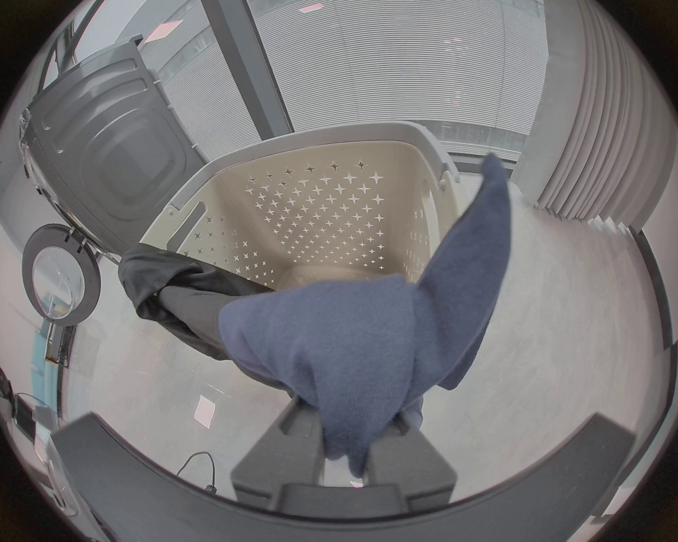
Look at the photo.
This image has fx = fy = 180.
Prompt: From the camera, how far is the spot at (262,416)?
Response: roughly 337 mm

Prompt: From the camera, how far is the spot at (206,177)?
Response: roughly 266 mm

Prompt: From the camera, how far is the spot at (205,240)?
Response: roughly 291 mm

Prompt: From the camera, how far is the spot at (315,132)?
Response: roughly 211 mm

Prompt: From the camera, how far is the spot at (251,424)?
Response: roughly 328 mm

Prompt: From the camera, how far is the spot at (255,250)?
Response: roughly 414 mm

